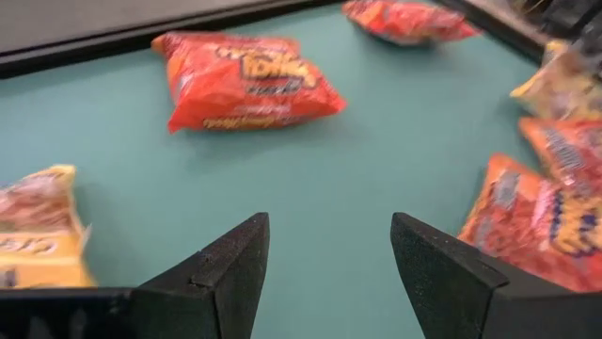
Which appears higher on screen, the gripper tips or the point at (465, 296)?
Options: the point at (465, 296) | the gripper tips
the gripper tips
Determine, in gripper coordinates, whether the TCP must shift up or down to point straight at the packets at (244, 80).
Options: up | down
up
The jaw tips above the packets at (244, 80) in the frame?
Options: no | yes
no
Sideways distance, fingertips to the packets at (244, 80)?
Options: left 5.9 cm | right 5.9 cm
left 5.9 cm
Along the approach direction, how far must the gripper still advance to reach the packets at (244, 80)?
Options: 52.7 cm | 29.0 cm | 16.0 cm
16.0 cm
